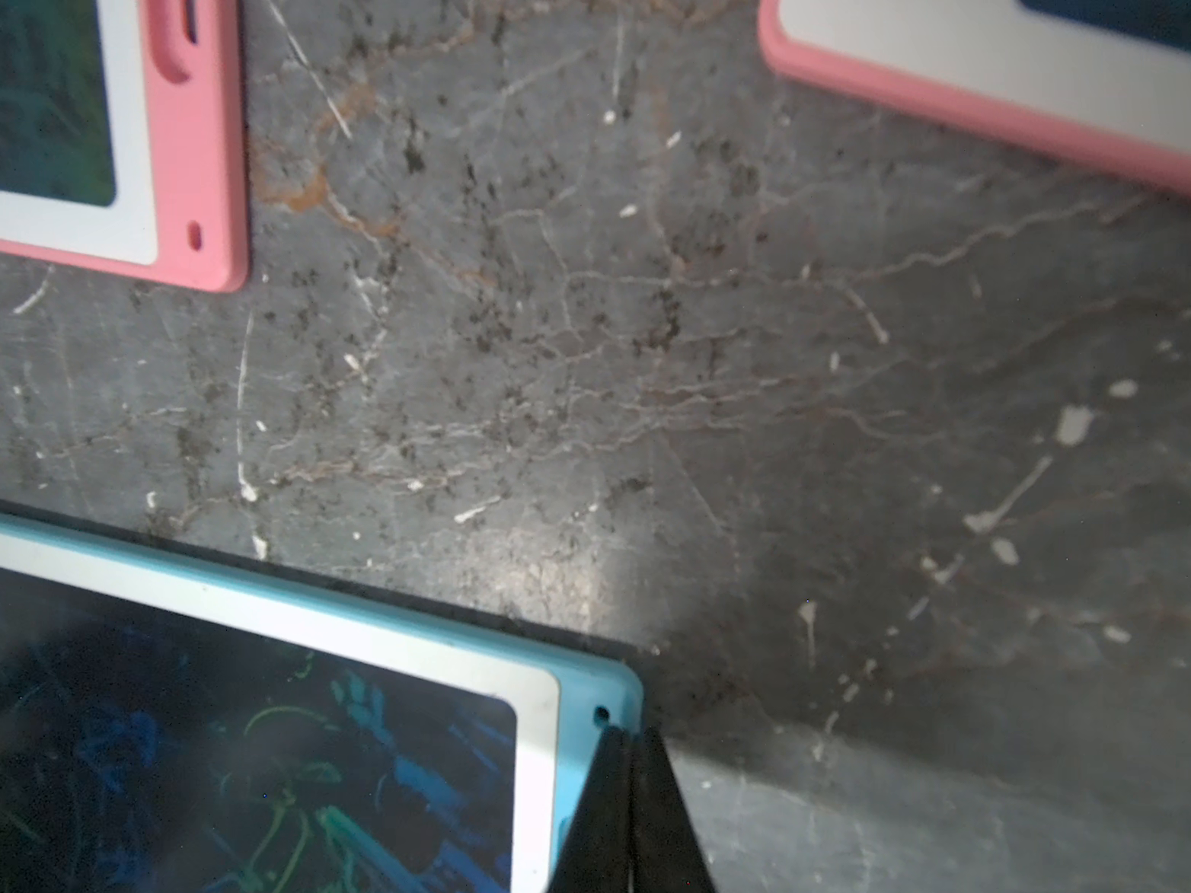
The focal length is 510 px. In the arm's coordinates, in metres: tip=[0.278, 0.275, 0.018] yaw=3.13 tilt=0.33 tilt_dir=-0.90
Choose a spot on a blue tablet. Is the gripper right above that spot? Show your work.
Blue tablet: at (540, 759)
Spot straight below the gripper: (654, 722)
Offset right in the image ≈ -0.023 m
Offset up in the image ≈ -0.010 m
Image right, in the arm's axes = (cos(yaw), sin(yaw)) = (cos(3.13), sin(3.13)) = (-1.000, 0.012)
Image up, in the arm's axes = (-sin(yaw), cos(yaw)) = (-0.012, -1.000)
Move = offset right · image right + offset up · image up = -0.023 · (-1.000, 0.012) + (-0.010) · (-0.012, -1.000) = (0.023, 0.010) m
Target = tip + move = (0.278, 0.275) + (0.023, 0.010) = (0.301, 0.285) m
Length of the move = √(0.023² + 0.010²) = 0.025 m
Lined up (within 0.02 m)? 0.025 ≥ 0.02, so no
